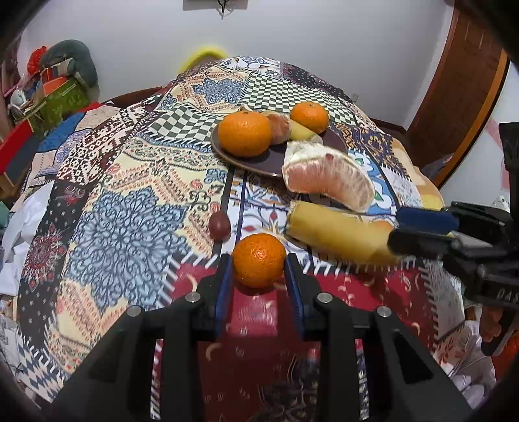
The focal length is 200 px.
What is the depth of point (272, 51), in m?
1.070
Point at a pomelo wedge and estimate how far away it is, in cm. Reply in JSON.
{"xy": [328, 177], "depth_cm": 18.9}
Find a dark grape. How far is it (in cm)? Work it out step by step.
Pixel: (220, 225)
Edge pixels: (215, 212), (223, 240)
Apparent size = sqrt((223 - 215)**2 + (240 - 212)**2) = 29 px
True size ~ 2.6 cm
Distance = focal length * true size / apparent size = 200 * 2.6 / 29 = 17.9 cm
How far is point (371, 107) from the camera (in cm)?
154.3
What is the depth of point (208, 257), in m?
0.157
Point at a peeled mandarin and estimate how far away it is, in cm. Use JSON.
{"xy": [279, 128], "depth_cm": 23.4}
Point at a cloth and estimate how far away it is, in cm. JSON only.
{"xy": [123, 227], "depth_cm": 15.0}
